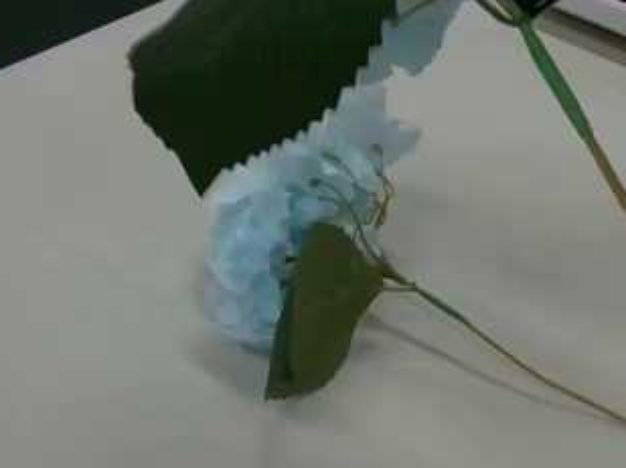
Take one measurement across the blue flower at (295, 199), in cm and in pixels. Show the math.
Real size ~ 15.4 cm
Edges: (209, 309), (382, 90)
Size in pixels = sqrt((382 - 209)**2 + (309 - 90)**2) = 279 px
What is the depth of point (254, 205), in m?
0.389
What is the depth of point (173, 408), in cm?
38.5
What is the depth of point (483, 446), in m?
0.402
